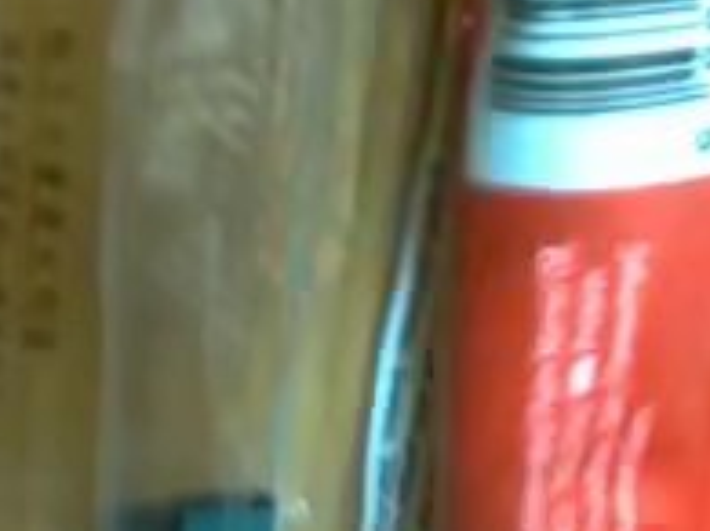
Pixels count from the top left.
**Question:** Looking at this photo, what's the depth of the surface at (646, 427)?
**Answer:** 6.6 centimeters

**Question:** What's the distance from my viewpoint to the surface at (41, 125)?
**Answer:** 6.0 centimeters

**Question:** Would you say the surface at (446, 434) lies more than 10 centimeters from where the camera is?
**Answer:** no

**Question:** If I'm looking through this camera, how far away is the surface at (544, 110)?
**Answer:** 6.2 centimeters

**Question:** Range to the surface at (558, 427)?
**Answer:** 6.5 centimeters

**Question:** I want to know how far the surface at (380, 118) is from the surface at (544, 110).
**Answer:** 0.9 centimeters

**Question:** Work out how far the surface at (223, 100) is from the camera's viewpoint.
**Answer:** 6.1 centimeters

